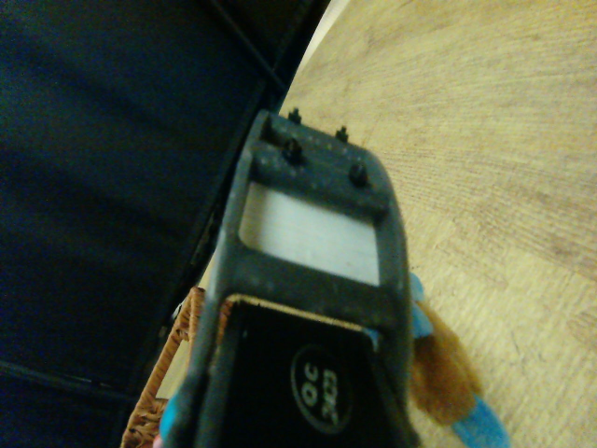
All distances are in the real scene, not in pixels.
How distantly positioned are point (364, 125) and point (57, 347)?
0.666 meters

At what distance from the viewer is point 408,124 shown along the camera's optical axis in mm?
211

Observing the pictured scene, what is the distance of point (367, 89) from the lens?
0.292 m

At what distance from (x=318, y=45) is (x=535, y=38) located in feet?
1.430

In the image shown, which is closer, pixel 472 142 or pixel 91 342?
pixel 472 142

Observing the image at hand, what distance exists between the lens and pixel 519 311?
0.345 feet

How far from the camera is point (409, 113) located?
216 mm

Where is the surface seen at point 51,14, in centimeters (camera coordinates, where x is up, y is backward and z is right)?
(32.7, -42.6, -38.7)

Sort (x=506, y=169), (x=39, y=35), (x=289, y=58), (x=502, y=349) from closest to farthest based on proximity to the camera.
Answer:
(x=502, y=349) → (x=506, y=169) → (x=39, y=35) → (x=289, y=58)

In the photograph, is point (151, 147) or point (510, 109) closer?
point (510, 109)

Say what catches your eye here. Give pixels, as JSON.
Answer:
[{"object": "basket", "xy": [173, 359]}]

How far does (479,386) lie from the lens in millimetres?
105

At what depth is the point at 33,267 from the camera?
1.517ft

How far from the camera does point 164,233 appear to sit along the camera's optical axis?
0.550 m

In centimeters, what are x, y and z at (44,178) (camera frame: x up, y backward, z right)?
(4.4, -45.7, -41.6)

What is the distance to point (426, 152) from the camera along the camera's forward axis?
0.602 ft

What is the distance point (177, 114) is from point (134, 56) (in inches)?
4.95

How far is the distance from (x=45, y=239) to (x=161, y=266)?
0.209 metres
